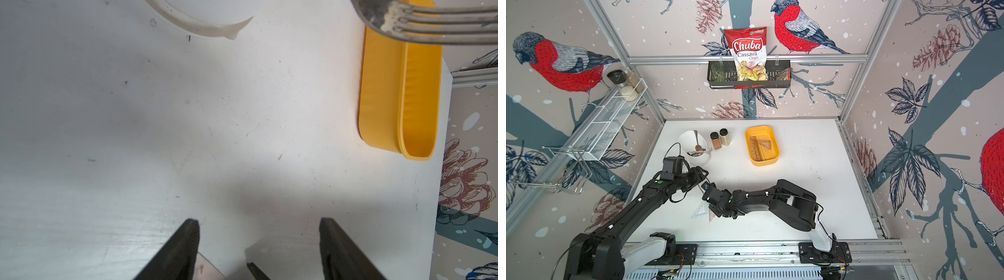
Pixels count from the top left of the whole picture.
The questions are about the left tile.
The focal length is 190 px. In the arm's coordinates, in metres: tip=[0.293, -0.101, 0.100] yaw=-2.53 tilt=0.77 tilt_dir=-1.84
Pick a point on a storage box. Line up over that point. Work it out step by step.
Storage box: pixel (379, 99)
Going straight down, the gripper lands at: (199, 178)
Offset right in the picture ≈ 0.244 m
Offset up in the picture ≈ 0.072 m
Picture right, in the arm's axes = (cos(yaw), sin(yaw)) = (cos(-2.53), sin(-2.53)) = (-0.819, -0.574)
Picture up, in the arm's axes = (-sin(yaw), cos(yaw)) = (0.574, -0.819)
Move = offset right * picture right + offset up * picture up = 0.244 * (-0.819, -0.574) + 0.072 * (0.574, -0.819) = (-0.159, -0.199) m
New position = tip + move = (0.293, -0.101) + (-0.159, -0.199) = (0.134, -0.300) m
Length of the move = sqrt((-0.159)^2 + (-0.199)^2) = 0.255 m
Lined up before the move (within 0.02 m)? 0.255 >= 0.02, so no
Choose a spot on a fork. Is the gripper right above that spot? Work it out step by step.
Fork: pixel (433, 21)
Going straight down, the gripper lands at: (199, 178)
Offset right in the picture ≈ 0.063 m
Offset up in the picture ≈ 0.092 m
Picture right, in the arm's axes = (cos(yaw), sin(yaw)) = (cos(-2.53), sin(-2.53)) = (-0.819, -0.574)
Picture up, in the arm's axes = (-sin(yaw), cos(yaw)) = (0.574, -0.819)
Move = offset right * picture right + offset up * picture up = 0.063 * (-0.819, -0.574) + 0.092 * (0.574, -0.819) = (0.001, -0.112) m
New position = tip + move = (0.293, -0.101) + (0.001, -0.112) = (0.294, -0.213) m
Length of the move = sqrt(0.001^2 + (-0.112)^2) = 0.112 m
Lined up (within 0.02 m)? 0.112 >= 0.02, so no
